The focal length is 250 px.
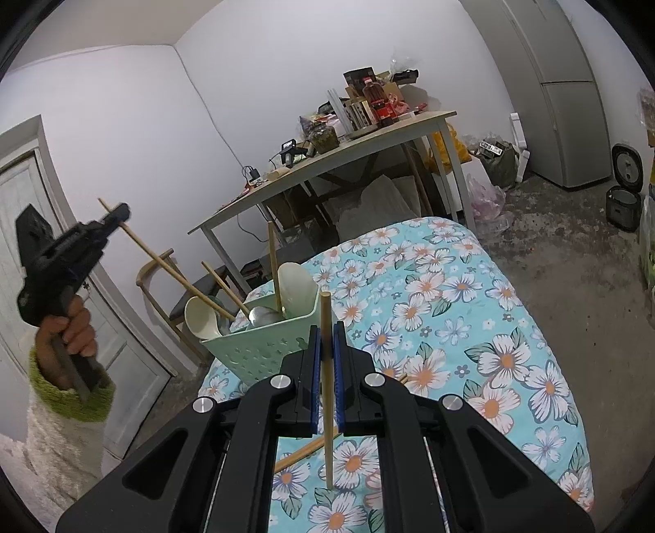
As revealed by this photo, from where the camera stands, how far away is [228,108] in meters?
1.890

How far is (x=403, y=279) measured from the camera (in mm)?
426

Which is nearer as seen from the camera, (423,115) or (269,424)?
(269,424)

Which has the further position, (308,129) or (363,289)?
(308,129)

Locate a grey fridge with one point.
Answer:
[569,102]

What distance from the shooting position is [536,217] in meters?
1.058

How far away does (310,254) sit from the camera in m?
1.208

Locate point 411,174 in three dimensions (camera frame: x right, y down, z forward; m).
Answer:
(0.520, -0.581, 1.374)

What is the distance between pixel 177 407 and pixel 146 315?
57.5 centimetres

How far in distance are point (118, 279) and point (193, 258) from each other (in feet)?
1.959

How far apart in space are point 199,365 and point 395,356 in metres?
1.513

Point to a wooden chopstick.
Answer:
(162, 263)

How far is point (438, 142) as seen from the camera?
1.441 metres

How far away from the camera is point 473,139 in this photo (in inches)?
57.80

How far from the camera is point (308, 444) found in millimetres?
251

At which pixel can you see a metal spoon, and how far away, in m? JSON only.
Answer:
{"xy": [262, 315], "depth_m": 0.285}

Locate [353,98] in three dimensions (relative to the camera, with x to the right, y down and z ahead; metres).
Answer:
(0.189, -1.144, 1.382)

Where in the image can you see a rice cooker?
(622, 204)

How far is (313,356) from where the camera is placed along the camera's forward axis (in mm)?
93

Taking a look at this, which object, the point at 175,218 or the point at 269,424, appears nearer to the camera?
the point at 269,424

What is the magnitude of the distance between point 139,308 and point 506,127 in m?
2.941
